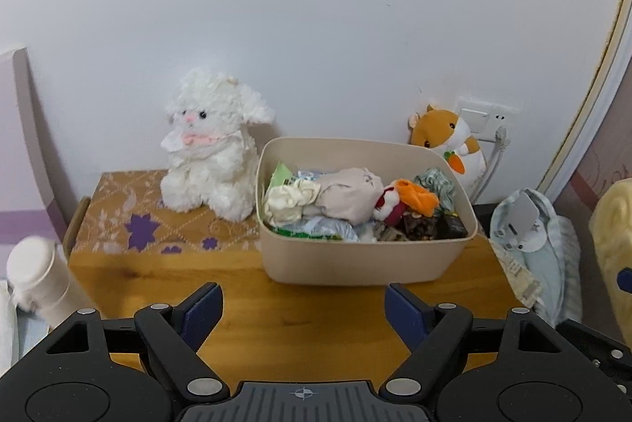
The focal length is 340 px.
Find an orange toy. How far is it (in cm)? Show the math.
Pixel: (418, 191)
Opposite edges: (393, 186), (436, 208)
Apparent span = sqrt((436 - 393)^2 + (208 - 186)^2) = 48 px
Real span: about 6.5 cm
Depth = focal length * real span / apparent span = 340 * 6.5 / 48 = 46.0 cm
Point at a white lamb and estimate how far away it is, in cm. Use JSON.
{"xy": [210, 147], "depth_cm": 45.6}
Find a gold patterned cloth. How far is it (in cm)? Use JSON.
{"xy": [133, 210], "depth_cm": 48.4}
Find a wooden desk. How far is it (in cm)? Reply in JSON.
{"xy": [305, 318], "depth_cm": 41.7}
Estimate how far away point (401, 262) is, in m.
0.404
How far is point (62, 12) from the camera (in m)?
0.319
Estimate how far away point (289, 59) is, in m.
0.454
